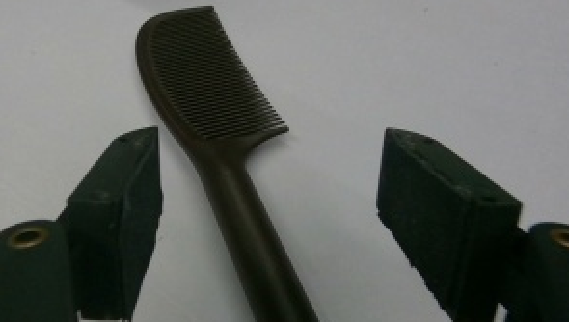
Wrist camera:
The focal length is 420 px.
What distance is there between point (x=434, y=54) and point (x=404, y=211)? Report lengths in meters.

About 0.164 meters.

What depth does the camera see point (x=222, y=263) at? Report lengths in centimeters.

About 16.0 centimeters.

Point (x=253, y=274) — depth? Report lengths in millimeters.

About 151 millimeters.

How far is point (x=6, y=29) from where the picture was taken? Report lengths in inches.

About 8.6 inches.

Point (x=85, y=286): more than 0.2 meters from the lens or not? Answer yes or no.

No.

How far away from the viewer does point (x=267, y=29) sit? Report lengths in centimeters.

About 23.4 centimeters.

